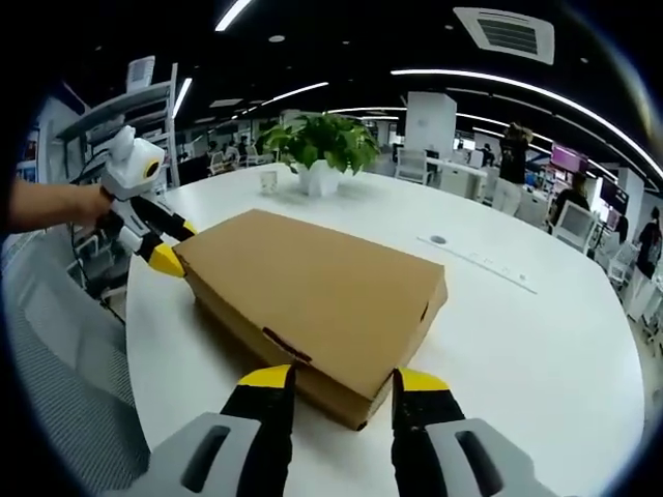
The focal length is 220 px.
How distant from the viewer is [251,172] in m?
1.35

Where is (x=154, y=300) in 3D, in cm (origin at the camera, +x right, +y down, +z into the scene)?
(-31.0, 5.7, 26.4)

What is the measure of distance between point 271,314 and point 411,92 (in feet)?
19.70

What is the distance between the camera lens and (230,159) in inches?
185.19

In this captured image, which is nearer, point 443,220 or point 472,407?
point 472,407

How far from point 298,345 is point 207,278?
12.0 cm

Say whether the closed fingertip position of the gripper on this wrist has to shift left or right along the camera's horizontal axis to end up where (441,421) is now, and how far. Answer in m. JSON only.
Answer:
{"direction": "right", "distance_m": 0.024}

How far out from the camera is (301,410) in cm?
16.4

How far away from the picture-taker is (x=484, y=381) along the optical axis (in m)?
0.18

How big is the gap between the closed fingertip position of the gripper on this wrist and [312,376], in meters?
0.03

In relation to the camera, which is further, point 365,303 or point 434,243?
point 434,243

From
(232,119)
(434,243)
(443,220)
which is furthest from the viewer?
(232,119)

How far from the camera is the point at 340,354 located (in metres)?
0.11

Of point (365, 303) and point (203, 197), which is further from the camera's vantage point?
point (203, 197)

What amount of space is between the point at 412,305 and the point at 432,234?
1.305ft

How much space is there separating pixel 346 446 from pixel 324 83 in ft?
19.49

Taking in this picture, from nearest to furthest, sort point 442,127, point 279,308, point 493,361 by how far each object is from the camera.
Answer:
point 279,308, point 493,361, point 442,127

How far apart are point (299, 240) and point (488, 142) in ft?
22.91

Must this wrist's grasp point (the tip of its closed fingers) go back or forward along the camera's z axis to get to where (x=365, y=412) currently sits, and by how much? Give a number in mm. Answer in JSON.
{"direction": "back", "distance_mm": 21}

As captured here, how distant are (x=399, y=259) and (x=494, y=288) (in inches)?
10.13

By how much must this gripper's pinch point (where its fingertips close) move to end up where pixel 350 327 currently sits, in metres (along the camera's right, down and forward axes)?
(-0.005, -0.018, 0.001)

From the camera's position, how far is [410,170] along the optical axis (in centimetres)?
292.8

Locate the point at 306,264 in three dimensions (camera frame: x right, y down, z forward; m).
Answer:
(-0.030, -0.001, 0.185)

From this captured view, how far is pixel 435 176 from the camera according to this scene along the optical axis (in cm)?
300.8

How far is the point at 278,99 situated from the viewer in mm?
4715

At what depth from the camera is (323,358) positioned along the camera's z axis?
110 mm

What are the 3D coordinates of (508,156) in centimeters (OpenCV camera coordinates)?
(183.2, -120.1, 165.2)
